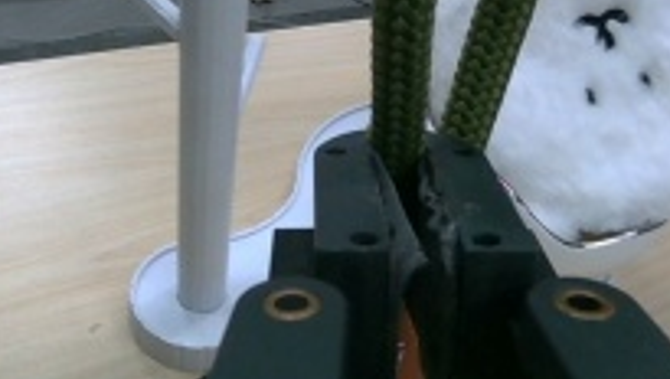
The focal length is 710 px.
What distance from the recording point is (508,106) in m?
0.26

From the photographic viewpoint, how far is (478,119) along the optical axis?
12.4 cm

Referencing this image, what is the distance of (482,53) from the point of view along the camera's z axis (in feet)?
0.38

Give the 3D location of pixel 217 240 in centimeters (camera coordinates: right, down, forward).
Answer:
(-4.3, 1.8, 26.2)

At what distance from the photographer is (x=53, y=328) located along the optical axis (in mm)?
281

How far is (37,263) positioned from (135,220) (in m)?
0.05

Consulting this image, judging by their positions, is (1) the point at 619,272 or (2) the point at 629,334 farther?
(1) the point at 619,272

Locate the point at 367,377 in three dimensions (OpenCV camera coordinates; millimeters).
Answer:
(4, 21, 82)

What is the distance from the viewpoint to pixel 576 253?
0.882ft

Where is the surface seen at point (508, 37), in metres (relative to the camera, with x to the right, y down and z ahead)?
(0.028, -0.024, 0.112)

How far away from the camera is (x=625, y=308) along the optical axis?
7.2 centimetres

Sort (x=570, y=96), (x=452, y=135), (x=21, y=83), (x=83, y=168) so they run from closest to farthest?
(x=452, y=135)
(x=570, y=96)
(x=83, y=168)
(x=21, y=83)

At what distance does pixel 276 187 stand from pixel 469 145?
25.3cm

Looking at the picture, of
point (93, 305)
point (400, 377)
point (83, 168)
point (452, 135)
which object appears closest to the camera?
point (400, 377)

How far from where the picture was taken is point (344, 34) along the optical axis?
1.637 ft

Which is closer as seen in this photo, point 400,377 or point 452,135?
point 400,377

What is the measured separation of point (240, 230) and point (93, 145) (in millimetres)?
96

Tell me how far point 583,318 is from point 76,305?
258 mm

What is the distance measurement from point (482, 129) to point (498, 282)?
0.170 feet

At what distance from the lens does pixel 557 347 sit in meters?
0.07

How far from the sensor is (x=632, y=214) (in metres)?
0.27

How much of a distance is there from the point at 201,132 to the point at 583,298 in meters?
0.17

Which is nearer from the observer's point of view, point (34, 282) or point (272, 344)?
point (272, 344)
